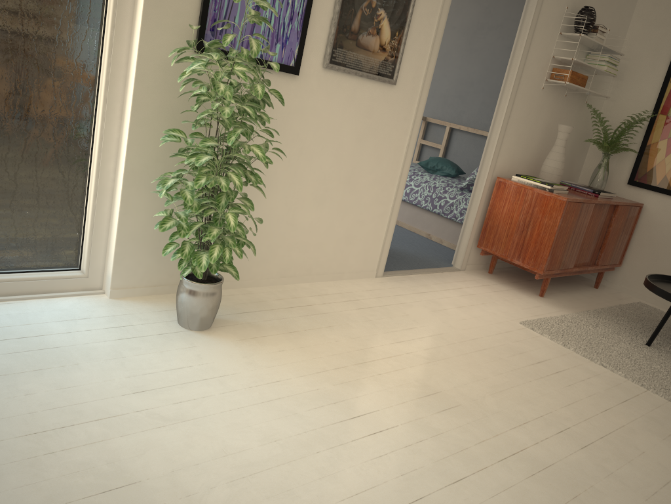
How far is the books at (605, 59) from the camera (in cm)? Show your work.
Opposite edges: (587, 55), (620, 61)
True size ≈ 24.9 cm
Size in pixels = √((620 − 587)² + (61 − 55)²) = 34 px
Focal length ≈ 580 px
Depth = focal length × true size ÷ size in pixels = 580 × 24.9 ÷ 34 = 424.8 cm
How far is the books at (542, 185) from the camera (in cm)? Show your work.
Opposite edges: (511, 179), (567, 191)
True size ≈ 40.1 cm
Size in pixels = √((567 − 511)² + (191 − 179)²) = 57 px
Depth = focal length × true size ÷ size in pixels = 580 × 40.1 ÷ 57 = 408.0 cm
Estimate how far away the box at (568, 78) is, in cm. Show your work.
Opposite edges: (550, 73), (587, 80)
True size ≈ 27.0 cm
Size in pixels = √((587 − 550)² + (80 − 73)²) = 38 px
Depth = focal length × true size ÷ size in pixels = 580 × 27.0 ÷ 38 = 412.1 cm
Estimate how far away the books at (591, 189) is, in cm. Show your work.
Opposite edges: (560, 182), (613, 197)
True size ≈ 42.3 cm
Size in pixels = √((613 − 560)² + (197 − 182)²) = 55 px
Depth = focal length × true size ÷ size in pixels = 580 × 42.3 ÷ 55 = 446.1 cm
